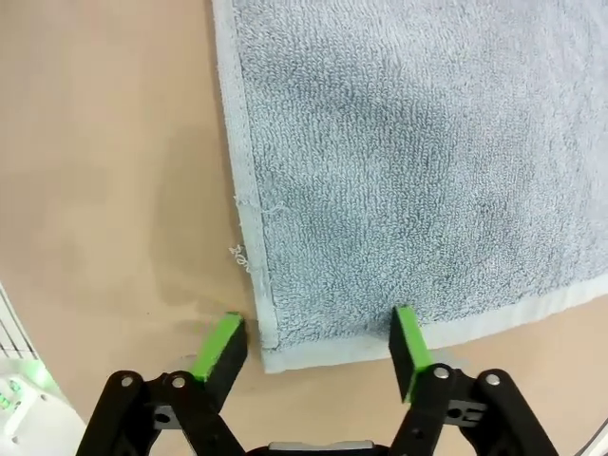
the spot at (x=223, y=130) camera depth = 11.3cm
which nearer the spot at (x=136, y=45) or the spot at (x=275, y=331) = the spot at (x=136, y=45)
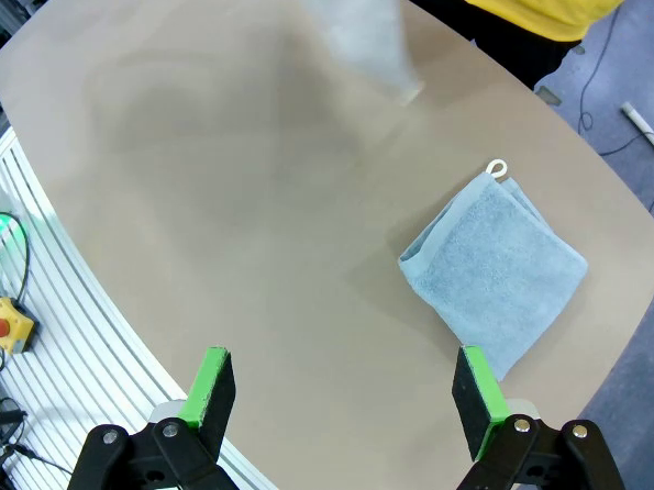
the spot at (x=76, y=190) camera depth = 48.6cm
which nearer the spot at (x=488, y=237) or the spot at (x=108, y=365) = the spot at (x=488, y=237)
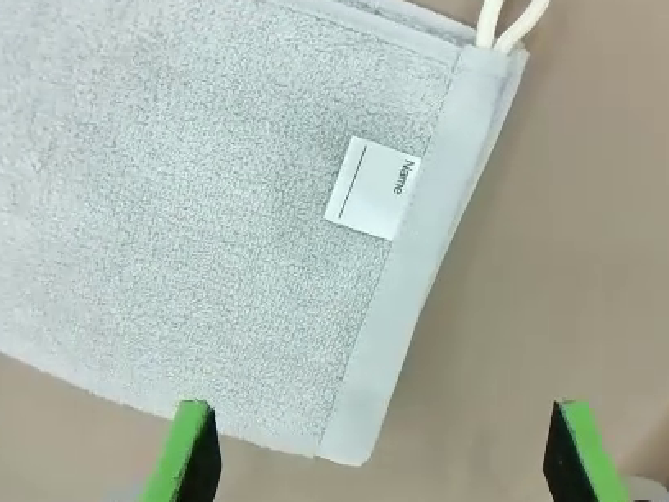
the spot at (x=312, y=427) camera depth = 23.8cm
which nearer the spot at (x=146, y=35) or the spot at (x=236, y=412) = the spot at (x=146, y=35)
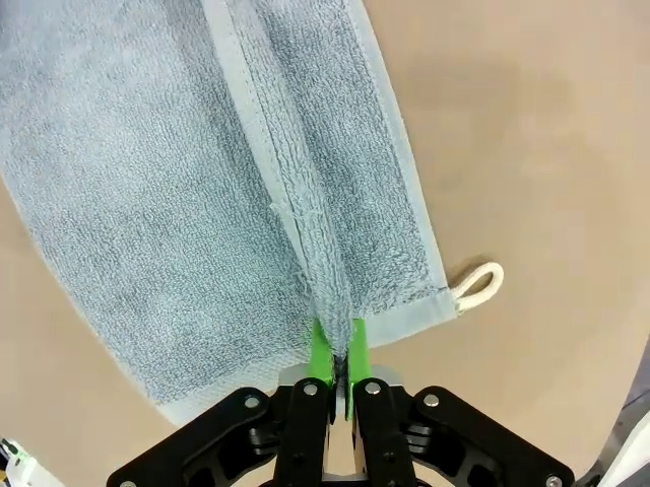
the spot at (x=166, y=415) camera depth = 19.8cm
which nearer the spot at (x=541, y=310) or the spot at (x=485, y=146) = the spot at (x=485, y=146)
